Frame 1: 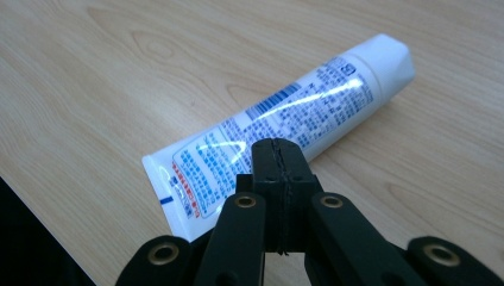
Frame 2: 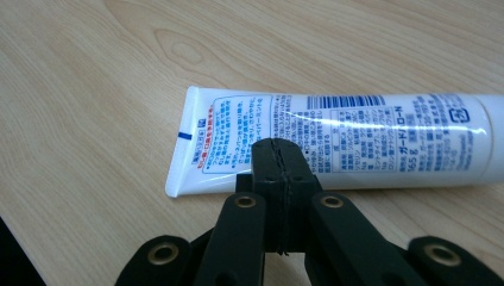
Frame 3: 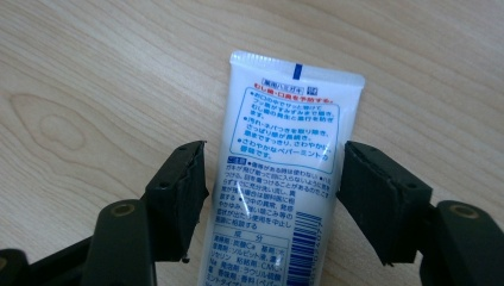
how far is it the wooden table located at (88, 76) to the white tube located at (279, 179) 10.8cm
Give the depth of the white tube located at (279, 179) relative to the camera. 9.1cm
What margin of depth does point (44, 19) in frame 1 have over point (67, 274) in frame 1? 9.1cm
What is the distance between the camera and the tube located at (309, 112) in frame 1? 13.3cm
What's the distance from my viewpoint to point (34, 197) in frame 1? 15.1cm
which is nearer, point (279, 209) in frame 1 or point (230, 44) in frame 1 point (279, 209) in frame 1
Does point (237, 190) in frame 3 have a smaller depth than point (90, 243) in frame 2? yes
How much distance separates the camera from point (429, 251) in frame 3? 6.4cm
